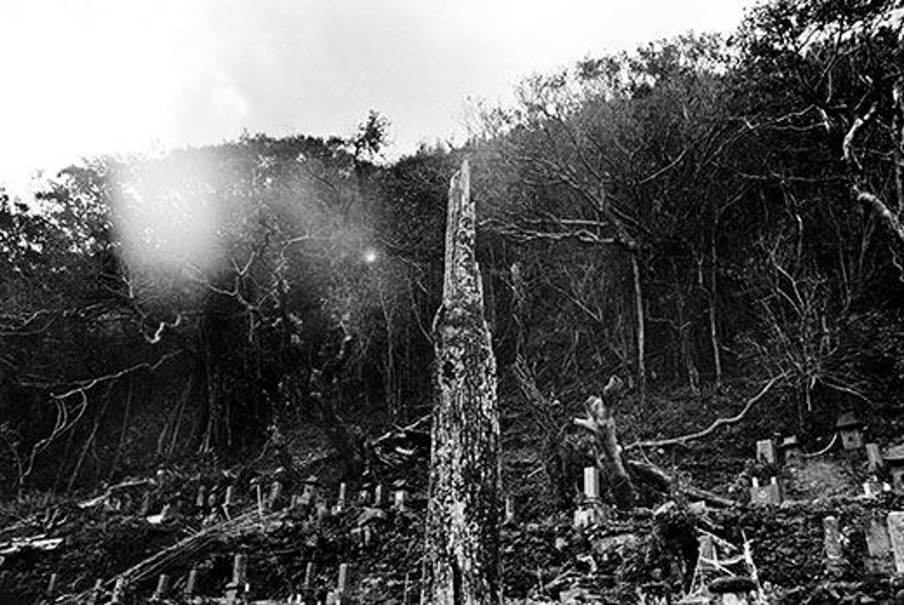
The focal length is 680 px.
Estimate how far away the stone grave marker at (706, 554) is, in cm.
667.2
